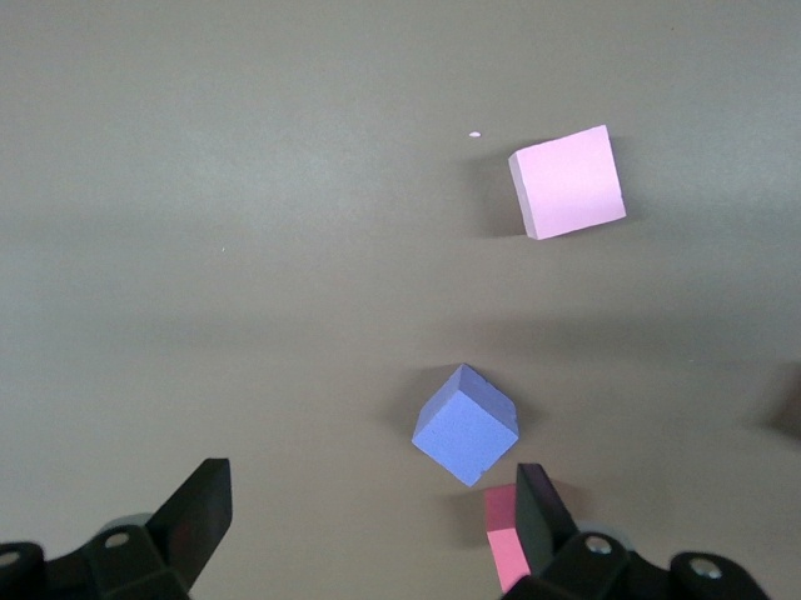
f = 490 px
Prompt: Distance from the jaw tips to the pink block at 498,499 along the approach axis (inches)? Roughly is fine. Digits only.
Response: 10

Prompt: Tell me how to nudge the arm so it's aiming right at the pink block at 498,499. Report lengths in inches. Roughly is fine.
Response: right by 4, then down by 5

